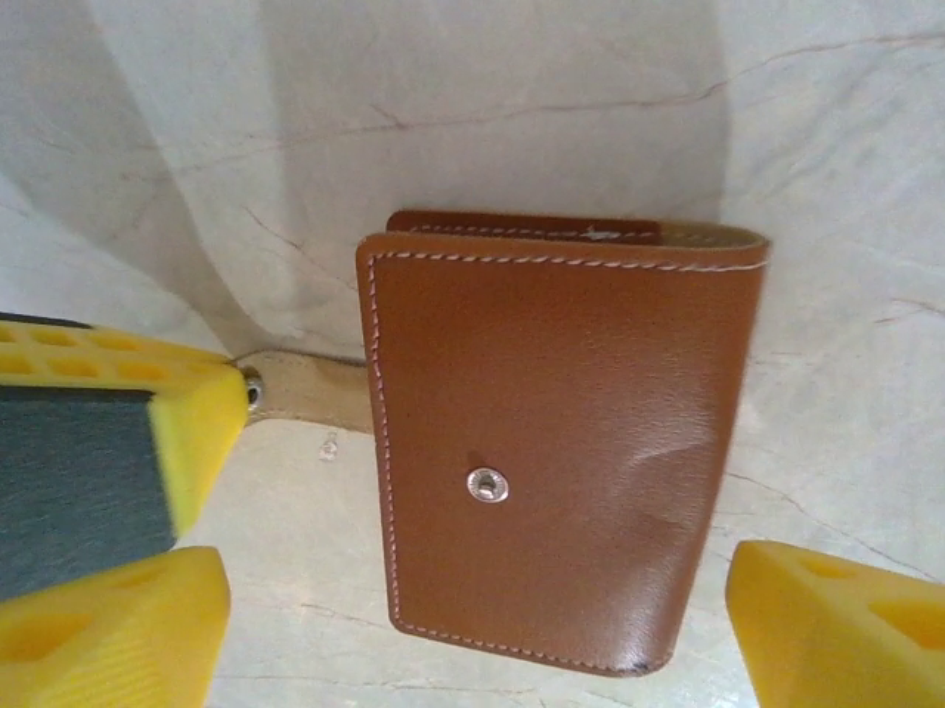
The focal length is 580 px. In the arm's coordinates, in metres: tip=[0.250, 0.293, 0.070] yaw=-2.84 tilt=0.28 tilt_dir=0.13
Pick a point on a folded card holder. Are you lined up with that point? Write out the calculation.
Folded card holder: at (563, 443)
Spot straight below the gripper: (515, 466)
Error right in the picture ~ 0.010 m
Error up in the picture ~ 0.007 m
Picture right, in the arm's axes = (cos(yaw), sin(yaw)) = (cos(-2.84), sin(-2.84)) = (-0.955, -0.297)
Picture up, in the arm's axes = (-sin(yaw), cos(yaw)) = (0.297, -0.955)
Move = error right * picture right + error up * picture up = 0.010 * (-0.955, -0.297) + 0.007 * (0.297, -0.955) = (-0.007, -0.010) m
Goal = tip + move = (0.250, 0.293) + (-0.007, -0.010) = (0.243, 0.283) m
Length of the move = sqrt((-0.007)**2 + (-0.010)**2) = 0.012 m
Lined up (within 0.02 m)? 0.012 < 0.02, so yes
